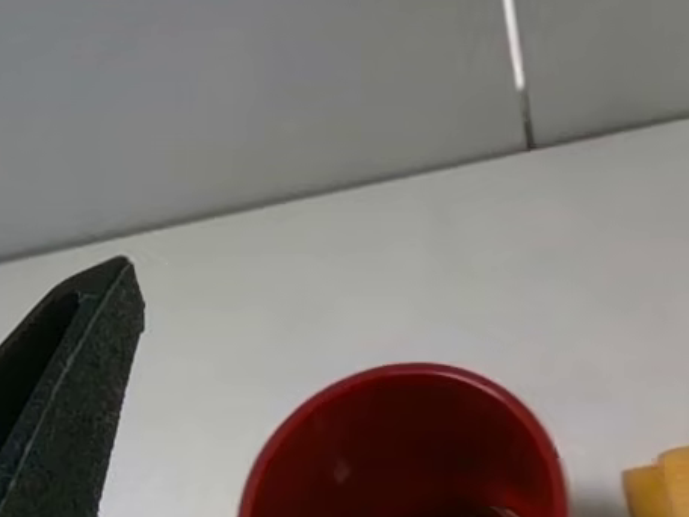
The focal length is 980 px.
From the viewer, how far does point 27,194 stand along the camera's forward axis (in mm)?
425

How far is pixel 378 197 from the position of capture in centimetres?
42.3

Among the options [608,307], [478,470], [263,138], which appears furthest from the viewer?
[263,138]

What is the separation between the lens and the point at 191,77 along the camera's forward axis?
378mm

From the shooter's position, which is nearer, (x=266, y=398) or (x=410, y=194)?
(x=266, y=398)

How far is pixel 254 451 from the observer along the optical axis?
36.2 centimetres

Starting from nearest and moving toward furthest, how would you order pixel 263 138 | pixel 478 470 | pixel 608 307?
1. pixel 478 470
2. pixel 608 307
3. pixel 263 138

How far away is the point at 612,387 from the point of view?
1.107ft

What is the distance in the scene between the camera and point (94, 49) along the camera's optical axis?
0.367 meters

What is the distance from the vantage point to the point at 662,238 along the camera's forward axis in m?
0.371

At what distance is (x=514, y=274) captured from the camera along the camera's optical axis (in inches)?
14.93

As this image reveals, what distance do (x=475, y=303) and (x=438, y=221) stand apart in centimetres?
4.6

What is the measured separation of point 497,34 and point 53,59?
0.163 metres

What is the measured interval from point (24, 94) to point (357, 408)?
199mm

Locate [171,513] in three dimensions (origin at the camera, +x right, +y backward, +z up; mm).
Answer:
(-61, -354, -92)

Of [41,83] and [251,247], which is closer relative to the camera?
[41,83]

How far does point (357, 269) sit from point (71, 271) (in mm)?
132

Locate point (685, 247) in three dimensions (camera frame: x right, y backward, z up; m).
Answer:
(0.132, -0.366, 0.004)

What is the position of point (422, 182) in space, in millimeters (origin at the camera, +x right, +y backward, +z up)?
(34, -422, 32)

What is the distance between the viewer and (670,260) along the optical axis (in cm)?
36.4

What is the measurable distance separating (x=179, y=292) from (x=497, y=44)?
0.546 feet

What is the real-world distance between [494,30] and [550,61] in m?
0.028

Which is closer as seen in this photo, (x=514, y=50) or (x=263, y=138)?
(x=514, y=50)
